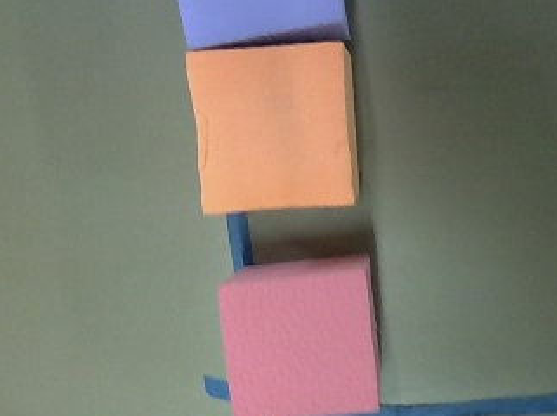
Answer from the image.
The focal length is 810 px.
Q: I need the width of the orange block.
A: 58 millimetres.
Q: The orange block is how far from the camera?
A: 301 millimetres.
